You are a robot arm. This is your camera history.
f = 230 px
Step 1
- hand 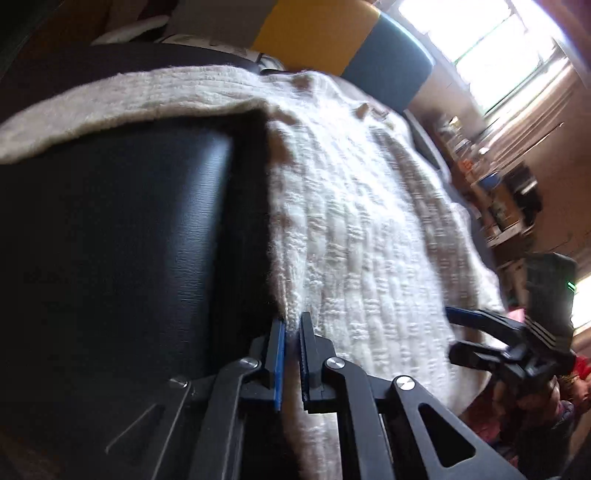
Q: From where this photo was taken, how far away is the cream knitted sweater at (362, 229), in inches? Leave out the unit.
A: 7.0
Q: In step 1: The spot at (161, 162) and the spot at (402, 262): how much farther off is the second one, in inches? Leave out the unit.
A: 1.7
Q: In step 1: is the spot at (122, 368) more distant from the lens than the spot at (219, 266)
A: no
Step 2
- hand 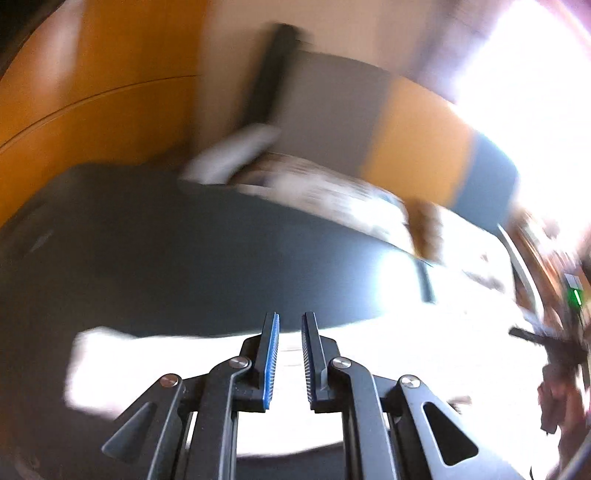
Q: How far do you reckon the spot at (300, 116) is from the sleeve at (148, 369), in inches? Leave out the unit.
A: 31.0
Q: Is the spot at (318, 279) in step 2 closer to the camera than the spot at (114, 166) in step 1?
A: no
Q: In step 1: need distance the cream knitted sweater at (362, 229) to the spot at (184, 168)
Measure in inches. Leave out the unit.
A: 5.9
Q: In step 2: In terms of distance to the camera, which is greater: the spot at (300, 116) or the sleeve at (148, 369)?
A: spot at (300, 116)
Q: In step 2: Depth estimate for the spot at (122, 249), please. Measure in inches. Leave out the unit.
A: 8.5
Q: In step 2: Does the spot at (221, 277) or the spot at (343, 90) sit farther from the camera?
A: spot at (343, 90)
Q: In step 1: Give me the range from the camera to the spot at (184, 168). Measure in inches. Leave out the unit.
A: 6.2
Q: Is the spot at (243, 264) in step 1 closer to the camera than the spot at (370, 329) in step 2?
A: yes
